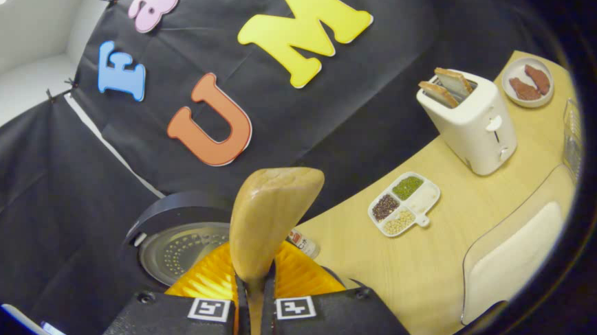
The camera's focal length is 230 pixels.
What's the depth to the point at x=148, y=84? Round it. Answer: About 60 centimeters from the camera.
The point at x=392, y=145 is how far from the camera? Round it. Answer: The depth is 65 centimeters.
Is the point at x=234, y=270 nearer the camera than the point at x=233, y=156, or is it the reverse? Answer: The point at x=234, y=270 sits closer.
